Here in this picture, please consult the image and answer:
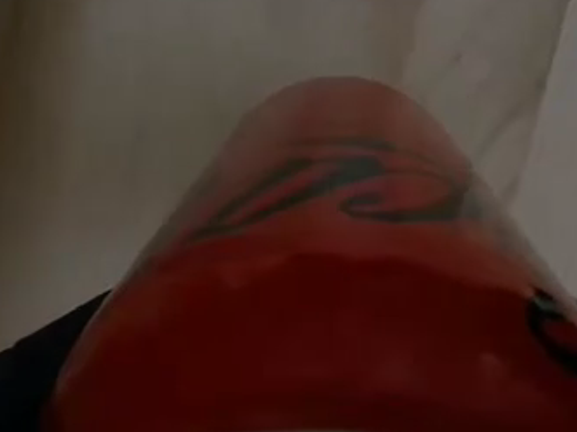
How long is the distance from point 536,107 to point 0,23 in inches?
6.30

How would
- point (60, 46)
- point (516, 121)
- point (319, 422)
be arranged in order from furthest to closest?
1. point (516, 121)
2. point (60, 46)
3. point (319, 422)

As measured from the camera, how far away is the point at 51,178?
0.531 feet

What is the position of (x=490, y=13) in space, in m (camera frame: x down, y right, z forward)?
(-0.061, 0.061, 0.170)

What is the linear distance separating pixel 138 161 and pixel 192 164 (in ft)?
0.05

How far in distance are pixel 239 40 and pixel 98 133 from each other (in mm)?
49

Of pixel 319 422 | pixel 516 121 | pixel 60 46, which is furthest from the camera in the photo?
pixel 516 121

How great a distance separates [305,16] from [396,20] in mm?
27

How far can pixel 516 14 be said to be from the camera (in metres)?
0.17

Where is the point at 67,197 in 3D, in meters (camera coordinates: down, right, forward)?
(-0.005, -0.065, 0.164)

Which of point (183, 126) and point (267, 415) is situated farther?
point (183, 126)

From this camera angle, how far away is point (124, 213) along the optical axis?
0.17 m

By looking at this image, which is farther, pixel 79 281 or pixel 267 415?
pixel 79 281

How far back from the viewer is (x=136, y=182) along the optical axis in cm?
16.6

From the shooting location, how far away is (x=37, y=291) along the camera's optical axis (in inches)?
6.63

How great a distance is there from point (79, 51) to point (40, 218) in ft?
0.16

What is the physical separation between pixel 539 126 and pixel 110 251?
140 millimetres

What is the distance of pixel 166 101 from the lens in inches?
6.37

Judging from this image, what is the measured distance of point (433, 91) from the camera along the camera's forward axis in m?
0.17

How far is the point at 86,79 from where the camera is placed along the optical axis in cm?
15.7

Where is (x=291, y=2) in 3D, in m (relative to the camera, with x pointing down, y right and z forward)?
(-0.061, 0.001, 0.161)

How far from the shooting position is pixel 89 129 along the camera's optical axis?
16.0 centimetres

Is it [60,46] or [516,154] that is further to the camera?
[516,154]
